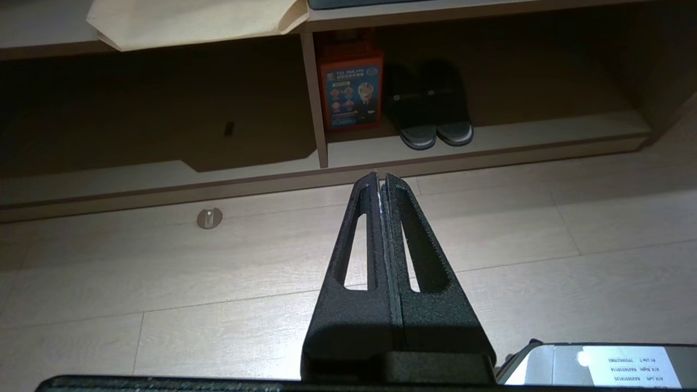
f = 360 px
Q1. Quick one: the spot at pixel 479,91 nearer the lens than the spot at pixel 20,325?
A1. No.

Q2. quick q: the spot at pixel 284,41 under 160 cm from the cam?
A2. Yes.

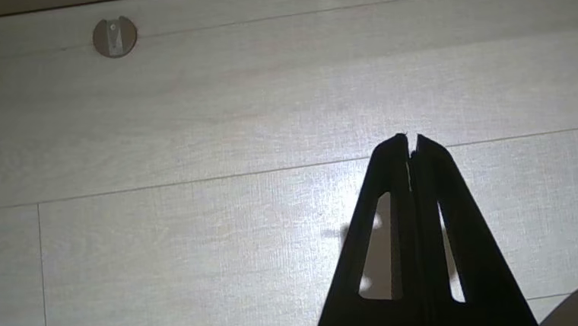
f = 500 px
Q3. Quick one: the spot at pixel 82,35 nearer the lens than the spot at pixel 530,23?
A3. No.

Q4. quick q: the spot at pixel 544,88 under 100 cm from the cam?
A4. Yes.

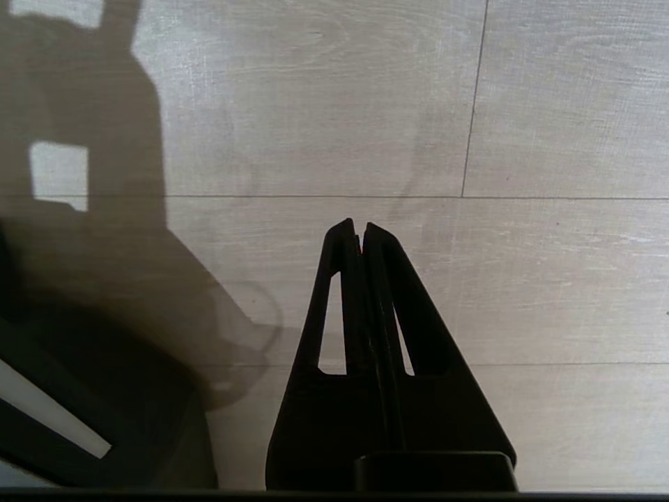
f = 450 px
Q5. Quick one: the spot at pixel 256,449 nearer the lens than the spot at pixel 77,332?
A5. No.

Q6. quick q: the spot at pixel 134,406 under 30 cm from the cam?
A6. No.

